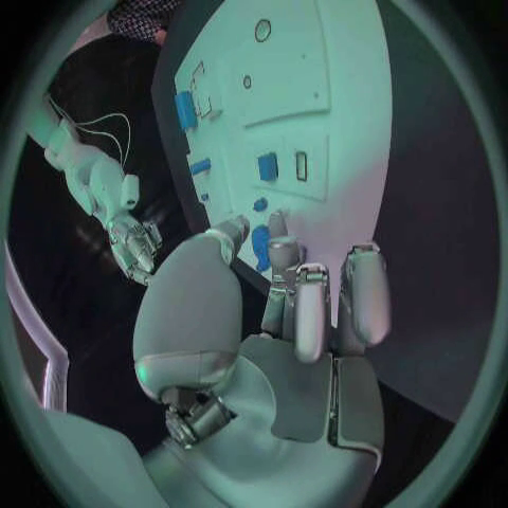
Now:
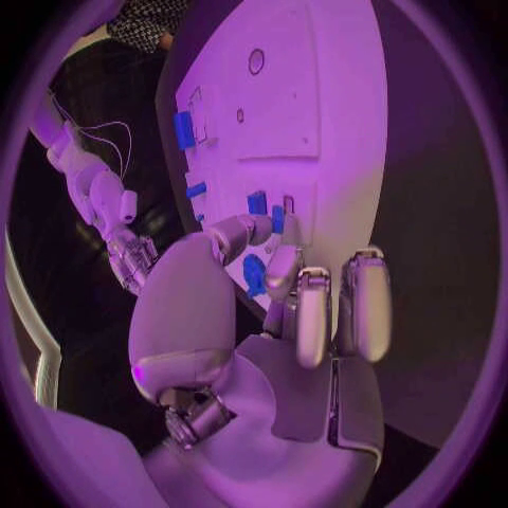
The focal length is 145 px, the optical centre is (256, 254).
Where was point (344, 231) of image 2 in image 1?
[359, 181]
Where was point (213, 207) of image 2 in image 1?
[218, 183]
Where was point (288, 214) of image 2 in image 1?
[301, 171]
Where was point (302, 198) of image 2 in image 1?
[314, 152]
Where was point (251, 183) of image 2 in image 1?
[260, 147]
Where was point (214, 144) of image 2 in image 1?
[218, 117]
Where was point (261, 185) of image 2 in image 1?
[272, 147]
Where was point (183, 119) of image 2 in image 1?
[184, 97]
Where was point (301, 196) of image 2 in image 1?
[313, 150]
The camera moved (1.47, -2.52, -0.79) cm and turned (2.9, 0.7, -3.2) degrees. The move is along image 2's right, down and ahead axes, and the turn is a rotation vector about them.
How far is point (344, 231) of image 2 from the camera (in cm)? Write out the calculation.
Match in image 1: (359, 181)
Lens distortion: too large to triangulate
Estimated depth: about 11.7 cm
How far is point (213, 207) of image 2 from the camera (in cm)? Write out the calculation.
Match in image 1: (218, 183)
Lens distortion: too large to triangulate
Estimated depth: about 27.8 cm
